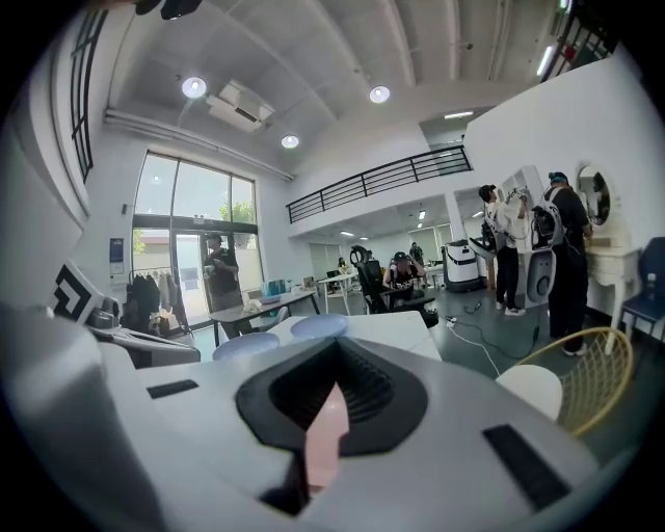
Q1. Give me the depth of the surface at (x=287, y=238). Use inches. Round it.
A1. About 222 inches

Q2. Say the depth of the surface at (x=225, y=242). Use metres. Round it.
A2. About 3.81 metres

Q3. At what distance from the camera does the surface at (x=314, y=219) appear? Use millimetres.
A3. About 5162 millimetres

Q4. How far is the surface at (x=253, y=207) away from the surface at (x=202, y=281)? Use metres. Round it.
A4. About 2.89 metres

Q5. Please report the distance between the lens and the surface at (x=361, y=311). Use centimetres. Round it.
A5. About 306 centimetres

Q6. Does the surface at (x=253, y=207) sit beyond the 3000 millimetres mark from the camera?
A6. Yes

